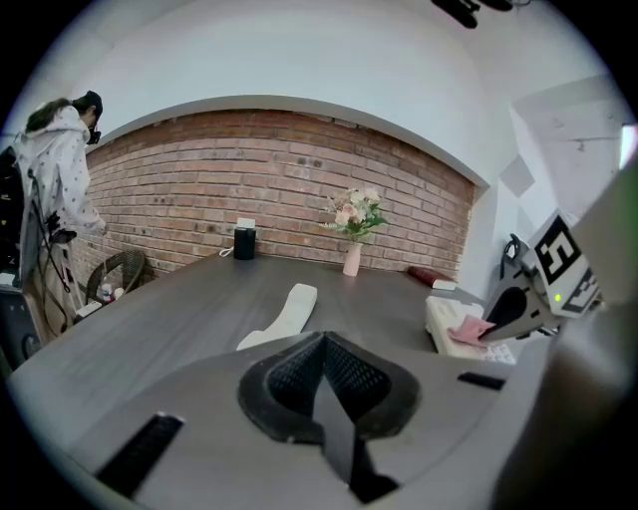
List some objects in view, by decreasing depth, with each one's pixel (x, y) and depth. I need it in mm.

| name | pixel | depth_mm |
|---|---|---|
| pink vase | [353, 257] | 565 |
| dark red book | [434, 279] | 564 |
| flower bouquet | [356, 210] | 442 |
| white telephone base | [442, 314] | 228 |

